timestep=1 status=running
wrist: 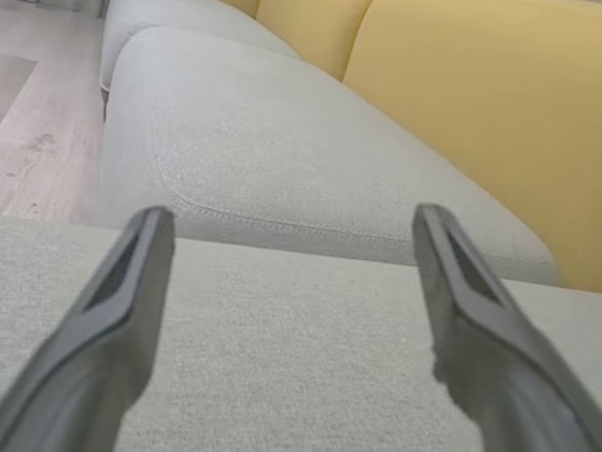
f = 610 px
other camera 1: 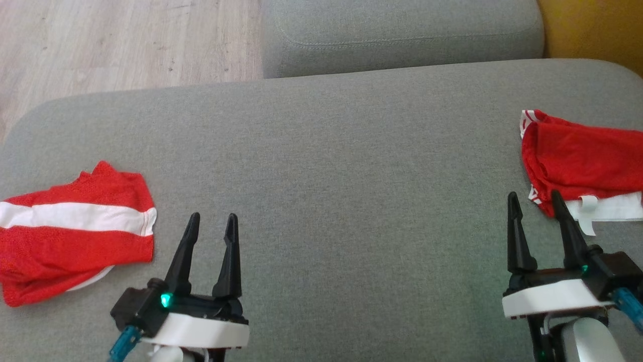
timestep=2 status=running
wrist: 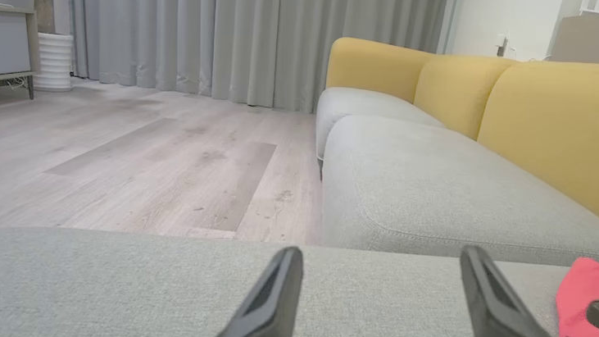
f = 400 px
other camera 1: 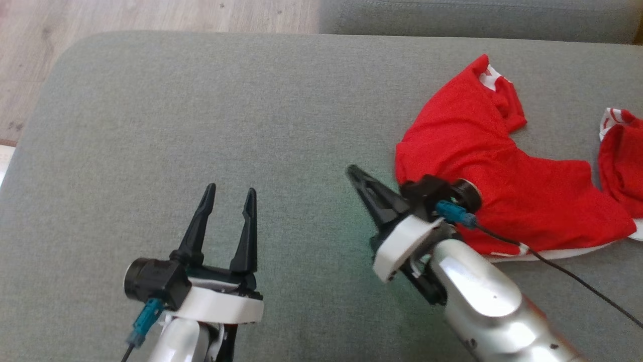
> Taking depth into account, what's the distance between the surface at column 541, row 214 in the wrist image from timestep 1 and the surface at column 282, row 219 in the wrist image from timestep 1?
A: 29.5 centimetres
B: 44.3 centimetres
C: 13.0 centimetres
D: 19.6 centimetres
B
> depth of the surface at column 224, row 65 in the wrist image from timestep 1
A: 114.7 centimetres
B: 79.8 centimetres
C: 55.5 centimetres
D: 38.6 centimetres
A
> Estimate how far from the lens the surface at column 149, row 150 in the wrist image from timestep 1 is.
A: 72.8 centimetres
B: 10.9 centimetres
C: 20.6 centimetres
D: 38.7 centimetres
A
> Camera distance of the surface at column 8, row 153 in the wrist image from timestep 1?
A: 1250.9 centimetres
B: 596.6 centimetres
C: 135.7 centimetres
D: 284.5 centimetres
C
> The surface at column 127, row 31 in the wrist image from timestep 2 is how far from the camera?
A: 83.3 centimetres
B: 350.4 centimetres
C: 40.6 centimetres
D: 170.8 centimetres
B
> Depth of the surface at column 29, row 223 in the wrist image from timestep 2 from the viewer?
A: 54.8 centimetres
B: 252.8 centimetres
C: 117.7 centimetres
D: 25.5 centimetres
C
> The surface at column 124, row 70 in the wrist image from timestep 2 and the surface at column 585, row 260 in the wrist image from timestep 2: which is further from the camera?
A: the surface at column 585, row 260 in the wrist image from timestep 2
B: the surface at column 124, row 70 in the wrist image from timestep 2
B
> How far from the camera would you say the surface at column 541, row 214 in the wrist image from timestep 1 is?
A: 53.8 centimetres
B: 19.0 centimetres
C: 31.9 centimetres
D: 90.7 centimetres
D
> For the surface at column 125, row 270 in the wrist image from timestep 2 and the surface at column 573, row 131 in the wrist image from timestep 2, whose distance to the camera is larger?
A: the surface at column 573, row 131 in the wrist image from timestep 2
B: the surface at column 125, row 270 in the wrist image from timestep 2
A
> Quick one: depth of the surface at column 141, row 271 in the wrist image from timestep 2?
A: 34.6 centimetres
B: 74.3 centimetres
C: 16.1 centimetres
A
